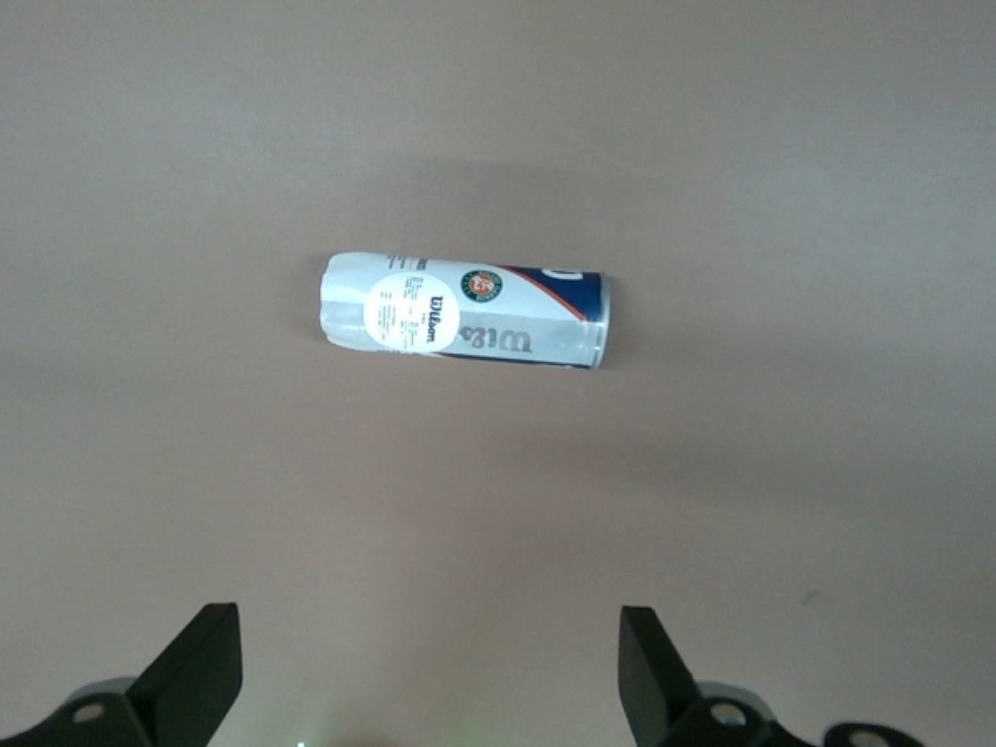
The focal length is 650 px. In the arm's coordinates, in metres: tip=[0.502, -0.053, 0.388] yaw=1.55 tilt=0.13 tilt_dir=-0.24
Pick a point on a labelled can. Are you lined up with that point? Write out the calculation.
Labelled can: at (385, 302)
Going straight down, the gripper lands at: (471, 372)
Offset right in the picture ≈ -0.059 m
Offset up in the picture ≈ 0.065 m
Picture right, in the arm's axes = (cos(yaw), sin(yaw)) = (cos(1.55), sin(1.55)) = (0.021, 1.000)
Picture up, in the arm's axes = (-sin(yaw), cos(yaw)) = (-1.000, 0.021)
Move = offset right × picture right + offset up × picture up = -0.059 × (0.021, 1.000) + 0.065 × (-1.000, 0.021) = (-0.066, -0.058) m
Target = tip + move = (0.502, -0.053) + (-0.066, -0.058) = (0.436, -0.111) m
Length of the move = √((-0.066)² + (-0.058)²) = 0.088 m
Lined up (within 0.02 m)? 0.088 ≥ 0.02, so no
